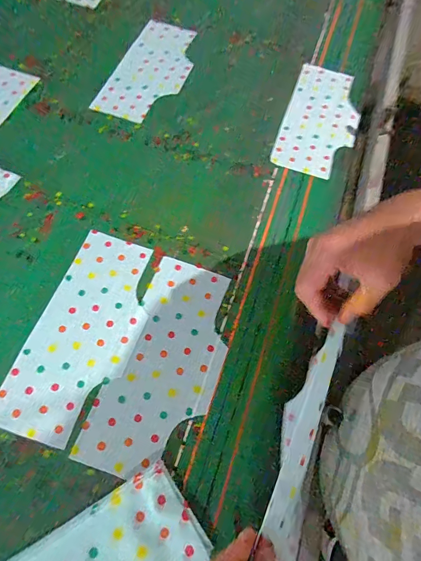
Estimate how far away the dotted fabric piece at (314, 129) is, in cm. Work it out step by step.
Opposite edges: (337, 71), (303, 173)
Actual size ≈ 20.6 cm
Size in the image = sqrt((337 - 303)^2 + (173 - 71)^2) = 108 px
Focal length ≈ 350 px
Distance from the camera = focal length * actual size / size in the image = 350 * 20.6 / 108 = 66.8 cm
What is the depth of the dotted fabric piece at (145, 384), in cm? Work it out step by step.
Opposite edges: (213, 272), (115, 476)
Actual size ≈ 29.6 cm
Size in the image = sqrt((213 - 115)^2 + (476 - 272)^2) = 226 px
Distance from the camera = focal length * actual size / size in the image = 350 * 29.6 / 226 = 45.8 cm
